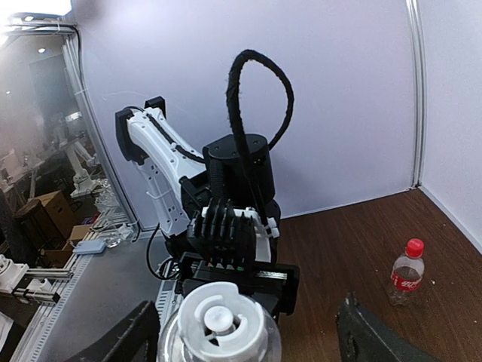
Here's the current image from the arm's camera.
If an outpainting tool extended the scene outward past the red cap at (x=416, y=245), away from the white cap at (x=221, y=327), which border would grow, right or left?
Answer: right
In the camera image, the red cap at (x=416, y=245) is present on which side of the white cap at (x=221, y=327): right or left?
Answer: right
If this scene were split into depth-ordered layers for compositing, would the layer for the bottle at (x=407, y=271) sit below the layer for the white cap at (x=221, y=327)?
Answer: yes
